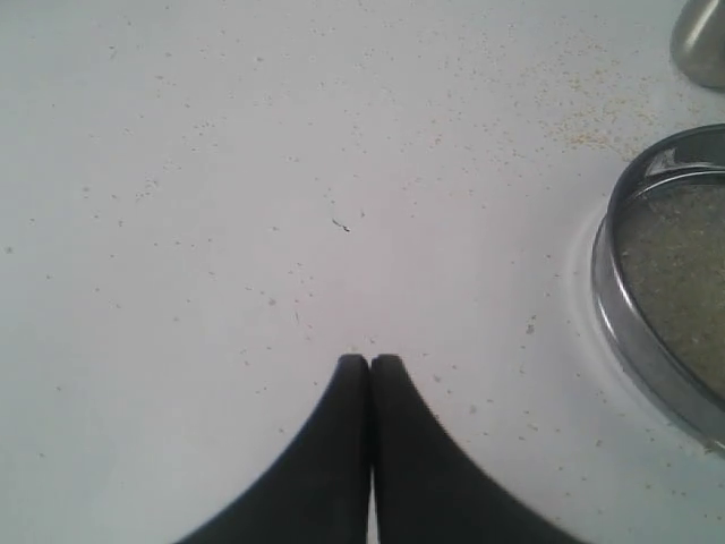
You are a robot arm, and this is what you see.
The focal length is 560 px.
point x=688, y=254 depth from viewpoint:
34.1 cm
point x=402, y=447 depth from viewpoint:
8.0 cm
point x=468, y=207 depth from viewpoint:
36.9 cm
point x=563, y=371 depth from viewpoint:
30.6 cm
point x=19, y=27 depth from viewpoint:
48.0 cm
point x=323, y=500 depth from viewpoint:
6.7 cm
